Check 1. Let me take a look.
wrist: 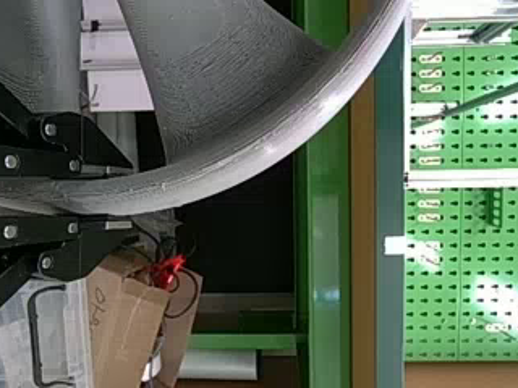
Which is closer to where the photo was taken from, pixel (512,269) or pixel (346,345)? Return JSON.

{"estimate": "pixel (346,345)"}

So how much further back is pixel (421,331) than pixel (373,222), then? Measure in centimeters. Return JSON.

{"estimate_cm": 86.5}

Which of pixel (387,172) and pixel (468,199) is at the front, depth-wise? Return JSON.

{"estimate": "pixel (387,172)"}

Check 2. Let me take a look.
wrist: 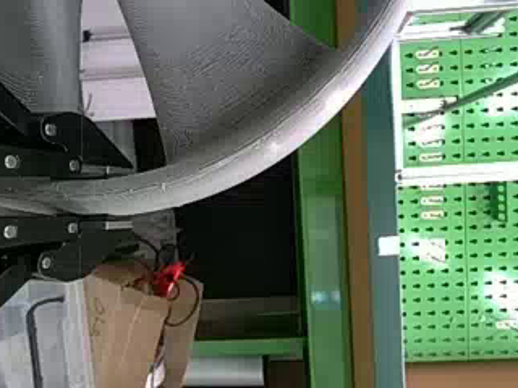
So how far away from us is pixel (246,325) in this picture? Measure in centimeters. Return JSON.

{"estimate_cm": 129.0}

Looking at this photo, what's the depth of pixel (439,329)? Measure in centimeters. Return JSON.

{"estimate_cm": 120.9}

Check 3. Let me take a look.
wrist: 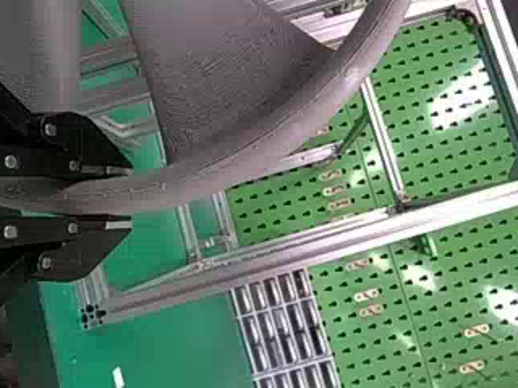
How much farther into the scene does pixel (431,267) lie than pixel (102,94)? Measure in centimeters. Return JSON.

{"estimate_cm": 76.0}

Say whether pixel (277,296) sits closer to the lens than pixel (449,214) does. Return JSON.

{"estimate": false}

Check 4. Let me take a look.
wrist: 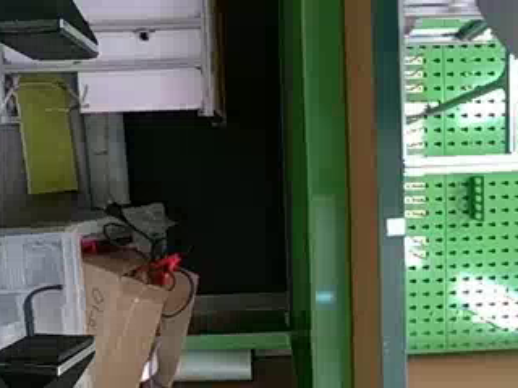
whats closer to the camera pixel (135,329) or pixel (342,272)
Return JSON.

{"estimate": "pixel (342,272)"}

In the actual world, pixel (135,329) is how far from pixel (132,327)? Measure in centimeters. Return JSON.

{"estimate_cm": 0.7}

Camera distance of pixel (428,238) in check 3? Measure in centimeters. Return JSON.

{"estimate_cm": 104.9}

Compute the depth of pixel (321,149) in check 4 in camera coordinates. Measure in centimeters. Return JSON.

{"estimate_cm": 50.3}

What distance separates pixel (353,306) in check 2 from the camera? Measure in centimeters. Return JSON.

{"estimate_cm": 45.3}

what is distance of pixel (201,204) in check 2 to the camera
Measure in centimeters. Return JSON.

{"estimate_cm": 129.3}

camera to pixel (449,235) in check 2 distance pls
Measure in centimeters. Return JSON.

{"estimate_cm": 118.9}

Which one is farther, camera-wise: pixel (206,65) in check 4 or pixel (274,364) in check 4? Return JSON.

{"estimate": "pixel (274,364) in check 4"}

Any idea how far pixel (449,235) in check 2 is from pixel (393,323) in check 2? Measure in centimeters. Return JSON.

{"estimate_cm": 99.2}

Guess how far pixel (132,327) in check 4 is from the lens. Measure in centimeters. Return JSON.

{"estimate_cm": 70.9}

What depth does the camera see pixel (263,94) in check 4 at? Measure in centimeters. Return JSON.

{"estimate_cm": 128.4}

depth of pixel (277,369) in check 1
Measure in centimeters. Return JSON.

{"estimate_cm": 127.0}

